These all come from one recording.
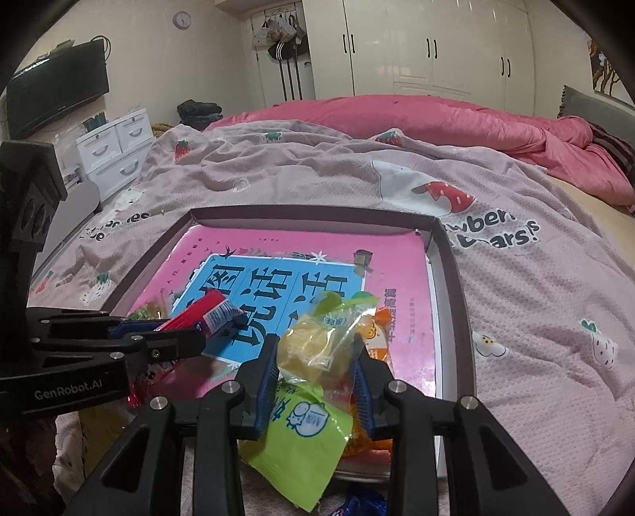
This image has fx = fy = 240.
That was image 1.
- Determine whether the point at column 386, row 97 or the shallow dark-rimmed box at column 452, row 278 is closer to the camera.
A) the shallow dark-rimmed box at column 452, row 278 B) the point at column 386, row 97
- A
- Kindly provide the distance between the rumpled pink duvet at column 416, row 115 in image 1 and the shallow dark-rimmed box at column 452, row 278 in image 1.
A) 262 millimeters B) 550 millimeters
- B
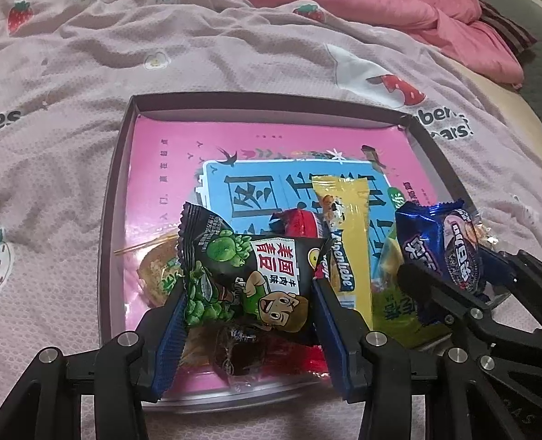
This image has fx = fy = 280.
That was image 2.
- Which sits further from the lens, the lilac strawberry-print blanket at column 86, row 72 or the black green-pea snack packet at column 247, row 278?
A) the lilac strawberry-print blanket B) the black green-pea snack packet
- A
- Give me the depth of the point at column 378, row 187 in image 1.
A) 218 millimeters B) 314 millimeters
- B
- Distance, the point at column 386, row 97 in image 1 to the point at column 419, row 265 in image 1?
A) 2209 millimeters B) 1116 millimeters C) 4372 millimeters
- B
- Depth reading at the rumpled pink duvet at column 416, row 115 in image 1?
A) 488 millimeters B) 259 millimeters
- A
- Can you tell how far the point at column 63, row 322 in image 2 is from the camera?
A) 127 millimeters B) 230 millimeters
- A
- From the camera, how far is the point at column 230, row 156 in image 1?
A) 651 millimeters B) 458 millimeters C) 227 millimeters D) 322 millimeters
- B
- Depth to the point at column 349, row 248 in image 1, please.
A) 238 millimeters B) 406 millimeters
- A
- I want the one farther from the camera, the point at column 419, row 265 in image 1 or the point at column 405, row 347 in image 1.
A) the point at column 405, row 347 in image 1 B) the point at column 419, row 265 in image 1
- B
